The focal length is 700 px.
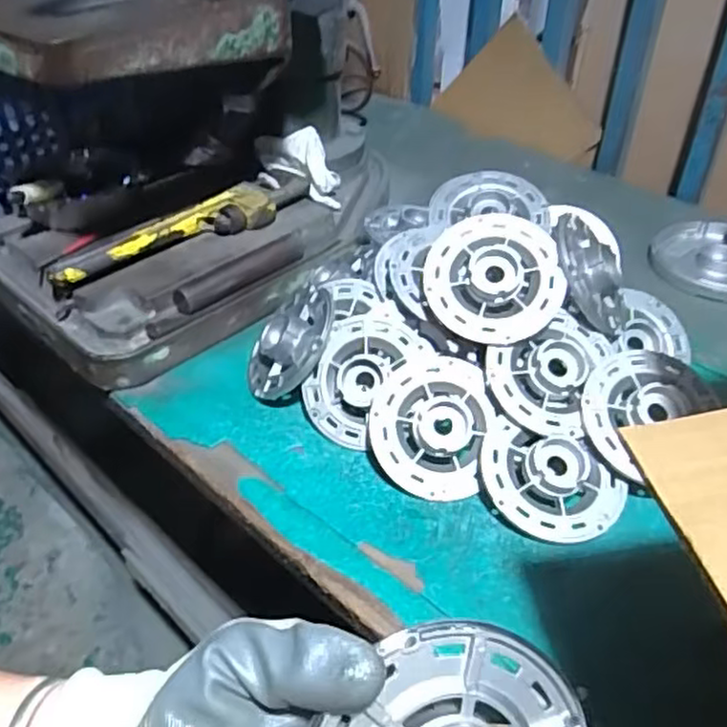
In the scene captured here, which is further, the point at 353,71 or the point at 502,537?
the point at 353,71

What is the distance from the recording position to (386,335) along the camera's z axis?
0.585 m

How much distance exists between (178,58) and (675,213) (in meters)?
0.657

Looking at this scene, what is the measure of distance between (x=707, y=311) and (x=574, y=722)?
61.7 centimetres

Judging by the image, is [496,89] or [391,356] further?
[496,89]

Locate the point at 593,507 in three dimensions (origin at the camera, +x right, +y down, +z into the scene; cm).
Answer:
(17.1, 10.7, 52.5)

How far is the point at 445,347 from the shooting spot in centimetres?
60.3

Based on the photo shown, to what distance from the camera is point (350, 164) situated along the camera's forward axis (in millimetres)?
862

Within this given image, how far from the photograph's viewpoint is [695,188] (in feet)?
3.051

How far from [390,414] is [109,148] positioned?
0.509 meters

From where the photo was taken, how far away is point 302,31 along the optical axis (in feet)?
2.615

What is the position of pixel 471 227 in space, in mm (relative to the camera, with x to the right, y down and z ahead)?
(90, -113, 587)

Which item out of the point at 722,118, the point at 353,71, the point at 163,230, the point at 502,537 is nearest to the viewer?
the point at 502,537

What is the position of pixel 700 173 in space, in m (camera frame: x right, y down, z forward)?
(0.436, -0.246, 0.914)

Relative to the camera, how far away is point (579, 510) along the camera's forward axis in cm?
53.1

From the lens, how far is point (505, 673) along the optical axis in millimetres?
270

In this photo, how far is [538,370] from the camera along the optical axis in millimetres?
550

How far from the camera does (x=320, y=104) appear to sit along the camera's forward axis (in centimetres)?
85.5

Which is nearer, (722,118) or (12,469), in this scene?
(722,118)

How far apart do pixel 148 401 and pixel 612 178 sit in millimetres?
708

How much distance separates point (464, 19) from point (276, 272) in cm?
66.1

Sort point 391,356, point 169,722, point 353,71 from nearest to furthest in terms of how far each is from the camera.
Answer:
point 169,722
point 391,356
point 353,71

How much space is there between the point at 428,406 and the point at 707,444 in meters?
0.274
